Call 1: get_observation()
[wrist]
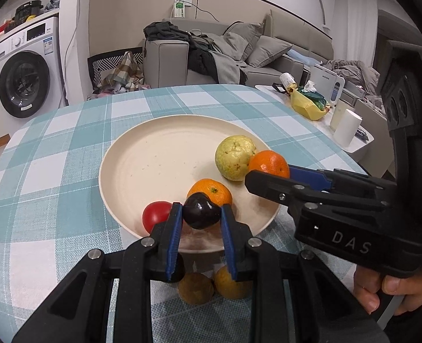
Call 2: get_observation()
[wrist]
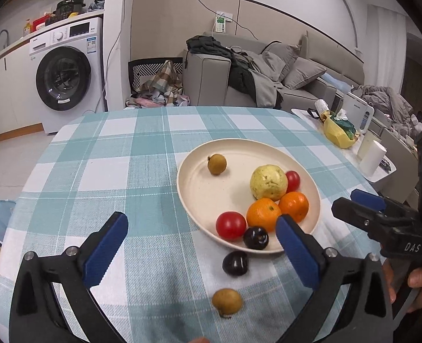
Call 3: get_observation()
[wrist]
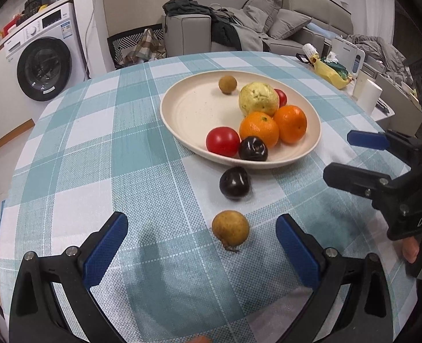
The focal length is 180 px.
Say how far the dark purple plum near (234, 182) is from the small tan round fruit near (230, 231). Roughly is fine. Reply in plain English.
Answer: It comes to 5 cm.
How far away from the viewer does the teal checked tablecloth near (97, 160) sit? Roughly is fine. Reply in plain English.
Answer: Its depth is about 20 cm.
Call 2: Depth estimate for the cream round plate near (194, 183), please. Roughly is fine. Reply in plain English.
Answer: Roughly 29 cm.
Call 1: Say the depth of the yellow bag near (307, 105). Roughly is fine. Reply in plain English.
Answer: That's 71 cm.
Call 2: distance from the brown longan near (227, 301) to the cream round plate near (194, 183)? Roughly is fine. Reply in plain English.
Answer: 19 cm or so.
